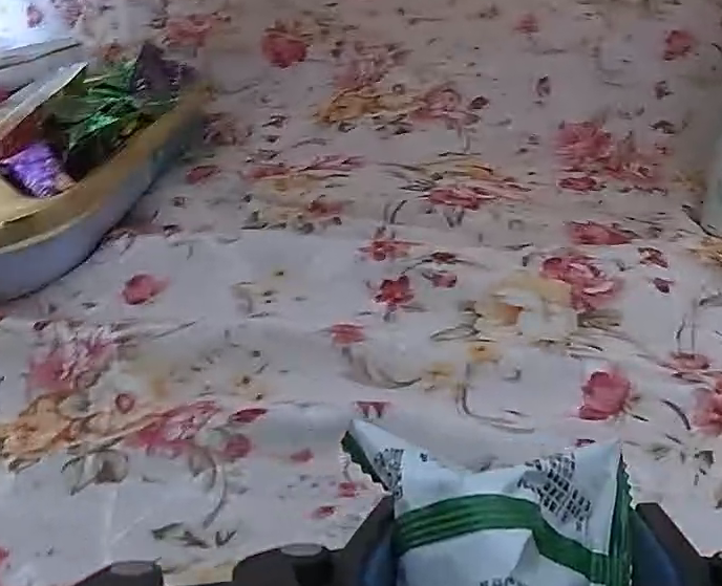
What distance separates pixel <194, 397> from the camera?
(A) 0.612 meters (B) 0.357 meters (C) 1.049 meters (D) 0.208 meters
(D) 0.208 meters
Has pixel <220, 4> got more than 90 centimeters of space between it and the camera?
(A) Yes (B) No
(B) No
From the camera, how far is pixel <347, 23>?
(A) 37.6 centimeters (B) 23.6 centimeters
(A) 37.6 centimeters
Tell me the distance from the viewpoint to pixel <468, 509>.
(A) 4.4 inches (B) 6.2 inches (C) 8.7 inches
(A) 4.4 inches
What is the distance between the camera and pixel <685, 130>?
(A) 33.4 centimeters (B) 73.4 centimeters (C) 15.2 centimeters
(A) 33.4 centimeters
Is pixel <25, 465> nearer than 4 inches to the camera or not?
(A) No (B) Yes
(A) No
